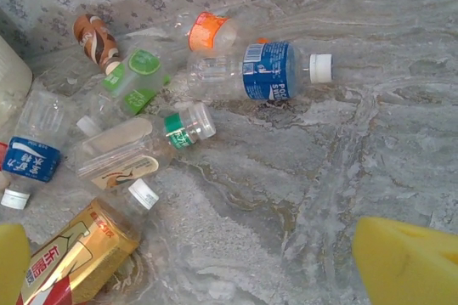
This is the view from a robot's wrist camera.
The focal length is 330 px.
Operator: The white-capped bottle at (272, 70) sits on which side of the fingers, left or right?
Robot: Right
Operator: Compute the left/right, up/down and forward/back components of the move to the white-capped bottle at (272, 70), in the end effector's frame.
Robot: Right by 88 mm; down by 37 mm; forward by 259 mm
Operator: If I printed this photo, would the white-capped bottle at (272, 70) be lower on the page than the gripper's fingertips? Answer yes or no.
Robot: No
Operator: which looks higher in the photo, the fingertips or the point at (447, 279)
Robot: The fingertips
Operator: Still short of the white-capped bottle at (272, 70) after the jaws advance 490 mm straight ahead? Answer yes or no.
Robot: No
